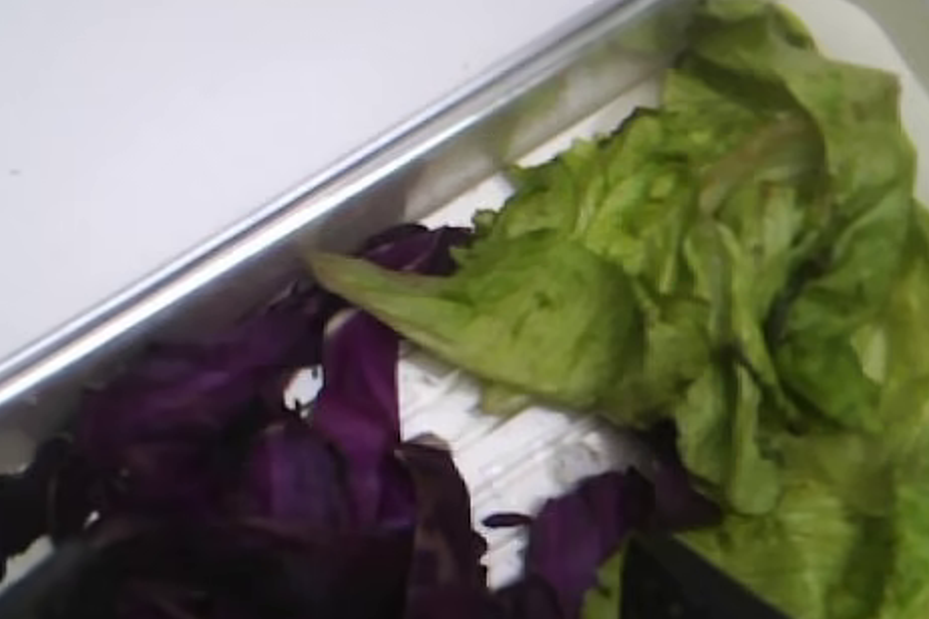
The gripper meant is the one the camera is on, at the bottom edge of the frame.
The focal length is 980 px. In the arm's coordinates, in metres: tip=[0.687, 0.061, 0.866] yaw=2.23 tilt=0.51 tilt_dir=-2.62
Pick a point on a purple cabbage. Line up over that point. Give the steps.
Purple cabbage: at (322, 607)
Where the gripper would land: (349, 583)
Gap right in the picture ≈ -0.004 m
Gap up in the picture ≈ -0.004 m
Picture right, in the arm's axes = (cos(yaw), sin(yaw)) = (cos(2.23), sin(2.23)) = (-0.612, 0.790)
Picture up, in the arm's axes = (-sin(yaw), cos(yaw)) = (-0.790, -0.612)
Move = gap right × picture right + gap up × picture up = -0.004 × (-0.612, 0.790) + (-0.004) × (-0.790, -0.612) = (0.006, -0.001) m
New position = tip + move = (0.687, 0.061) + (0.006, -0.001) = (0.693, 0.060) m
Length of the move = √(0.006² + (-0.001)²) = 0.006 m
Lined up before moving (within 0.02 m)? 0.006 < 0.02, so yes
